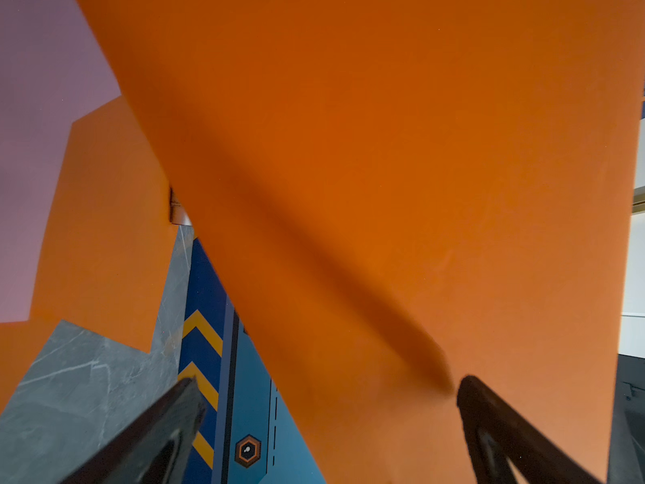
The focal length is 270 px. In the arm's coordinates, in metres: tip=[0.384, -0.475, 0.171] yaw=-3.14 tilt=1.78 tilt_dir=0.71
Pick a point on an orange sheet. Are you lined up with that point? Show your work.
Orange sheet: at (394, 152)
Where the gripper would land if lowered vertically: (331, 391)
Gap right in the picture ≈ 0.030 m
Gap up in the picture ≈ -0.072 m (measured in the arm's xy plane; from this camera angle, the point appears above the landing spot)
Picture right, in the arm's axes = (cos(yaw), sin(yaw)) = (cos(-3.14), sin(-3.14)) = (-1.000, -0.002)
Picture up, in the arm's axes = (-sin(yaw), cos(yaw)) = (0.002, -1.000)
Move = gap right · picture right + gap up · picture up = 0.030 · (-1.000, -0.002) + (-0.072) · (0.002, -1.000) = (-0.030, 0.072) m
Target = tip + move = (0.384, -0.475) + (-0.030, 0.072) = (0.354, -0.403) m
Distance to move = √((-0.030)² + 0.072²) = 0.078 m
Lined up (within 0.02 m)? 0.078 ≥ 0.02, so no
